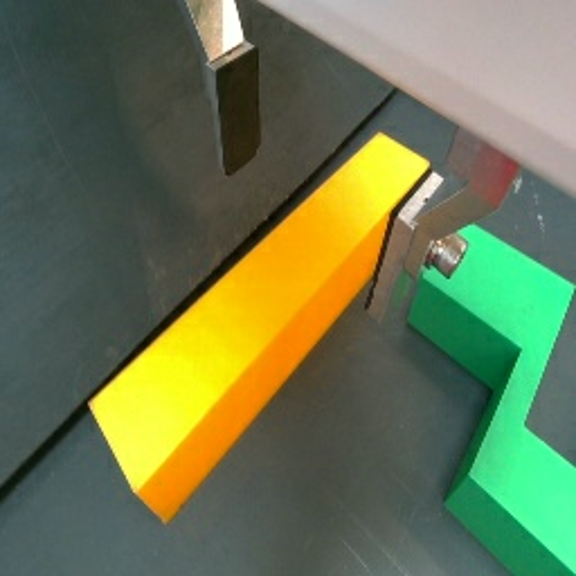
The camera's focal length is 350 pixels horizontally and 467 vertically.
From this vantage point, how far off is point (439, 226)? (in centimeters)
I'd say 10.3 cm.
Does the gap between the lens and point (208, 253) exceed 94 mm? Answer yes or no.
yes
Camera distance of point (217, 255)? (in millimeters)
Estimated at 213 mm.
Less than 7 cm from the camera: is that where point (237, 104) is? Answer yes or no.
no
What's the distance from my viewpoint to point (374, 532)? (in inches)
The depth is 5.8 in.
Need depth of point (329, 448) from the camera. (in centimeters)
Somewhere near 16.6 cm.
